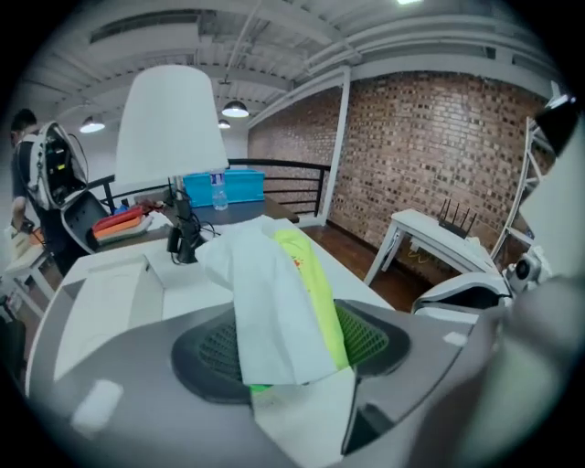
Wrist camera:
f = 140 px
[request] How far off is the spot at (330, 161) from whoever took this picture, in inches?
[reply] About 83.9 in
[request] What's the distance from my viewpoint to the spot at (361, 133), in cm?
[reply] About 153.7 cm
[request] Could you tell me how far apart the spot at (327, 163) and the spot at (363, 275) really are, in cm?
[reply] About 186.9 cm
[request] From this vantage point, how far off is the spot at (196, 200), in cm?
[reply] About 57.8 cm
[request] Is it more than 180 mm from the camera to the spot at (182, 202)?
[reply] Yes
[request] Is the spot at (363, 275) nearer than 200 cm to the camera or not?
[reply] Yes
